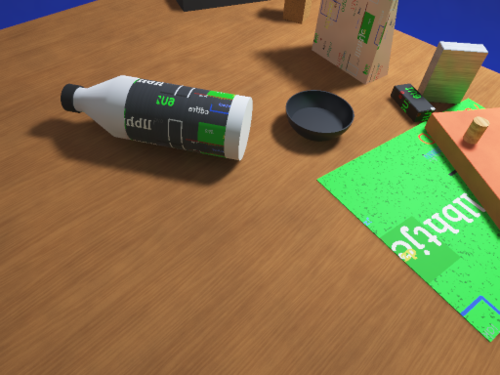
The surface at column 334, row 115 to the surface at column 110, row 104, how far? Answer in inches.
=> 10 in
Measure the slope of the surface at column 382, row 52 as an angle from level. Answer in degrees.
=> 90 deg
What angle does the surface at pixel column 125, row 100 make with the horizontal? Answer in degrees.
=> 36 deg
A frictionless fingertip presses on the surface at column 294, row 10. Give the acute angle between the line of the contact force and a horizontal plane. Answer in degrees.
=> 0 deg
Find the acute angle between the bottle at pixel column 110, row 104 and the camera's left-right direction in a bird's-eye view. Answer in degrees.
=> 12 deg
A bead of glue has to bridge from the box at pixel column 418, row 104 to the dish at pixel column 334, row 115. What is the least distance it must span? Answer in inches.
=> 3 in
